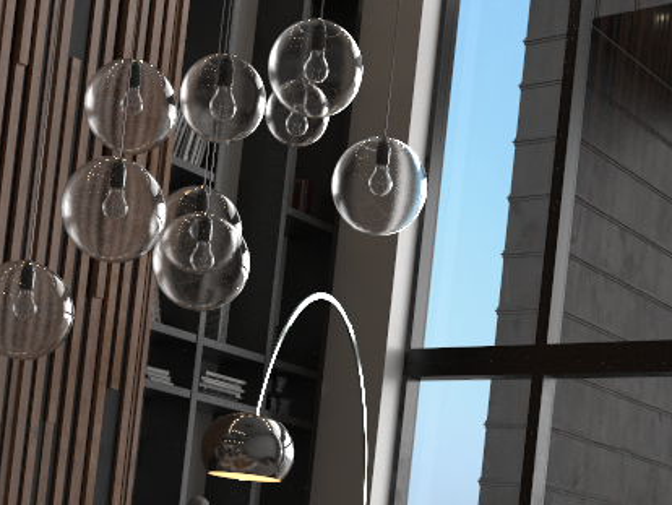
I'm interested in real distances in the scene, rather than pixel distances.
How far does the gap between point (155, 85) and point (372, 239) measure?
421 cm

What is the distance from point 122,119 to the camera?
3762mm

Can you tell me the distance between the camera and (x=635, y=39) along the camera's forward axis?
7533 mm

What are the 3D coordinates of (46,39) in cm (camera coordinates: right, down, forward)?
(-123, -88, 641)

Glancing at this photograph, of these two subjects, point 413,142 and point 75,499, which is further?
point 413,142

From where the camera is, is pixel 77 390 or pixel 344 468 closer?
pixel 77 390

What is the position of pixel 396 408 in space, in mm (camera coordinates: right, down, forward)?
(330, 836, 7714)

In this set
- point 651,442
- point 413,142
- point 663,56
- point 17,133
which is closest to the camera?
point 17,133

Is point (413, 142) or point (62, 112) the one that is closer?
point (62, 112)

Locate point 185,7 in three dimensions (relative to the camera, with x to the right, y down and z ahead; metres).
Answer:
(-0.70, -1.11, 7.05)

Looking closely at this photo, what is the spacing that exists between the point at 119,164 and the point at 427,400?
15.2ft

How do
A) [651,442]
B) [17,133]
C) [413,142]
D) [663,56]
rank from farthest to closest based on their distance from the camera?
1. [413,142]
2. [663,56]
3. [651,442]
4. [17,133]

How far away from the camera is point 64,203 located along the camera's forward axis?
3325 mm

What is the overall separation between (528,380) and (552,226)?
79cm

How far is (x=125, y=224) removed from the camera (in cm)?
328

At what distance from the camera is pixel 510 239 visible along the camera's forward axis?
7.69 m

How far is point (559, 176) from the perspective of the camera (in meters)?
7.47

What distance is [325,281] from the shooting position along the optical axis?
8021 mm

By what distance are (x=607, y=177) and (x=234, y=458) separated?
3390mm

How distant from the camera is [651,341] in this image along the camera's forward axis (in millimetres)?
6880

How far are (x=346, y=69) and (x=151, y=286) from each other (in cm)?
349

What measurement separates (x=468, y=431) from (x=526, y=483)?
0.55 metres

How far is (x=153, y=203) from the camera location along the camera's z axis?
10.9 feet
